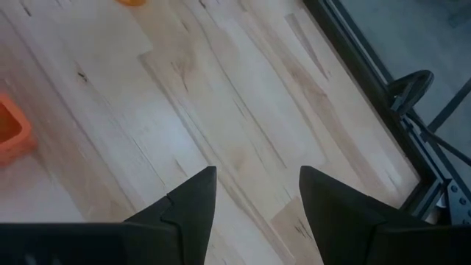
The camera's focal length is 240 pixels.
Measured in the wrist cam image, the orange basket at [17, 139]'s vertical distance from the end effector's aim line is 2 mm up.
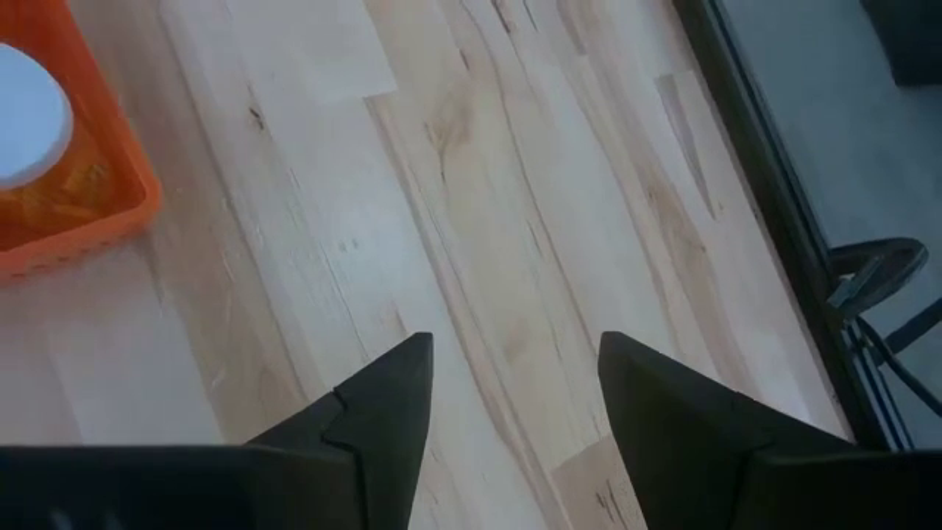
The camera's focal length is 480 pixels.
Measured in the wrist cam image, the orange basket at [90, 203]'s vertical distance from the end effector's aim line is 21 mm up.
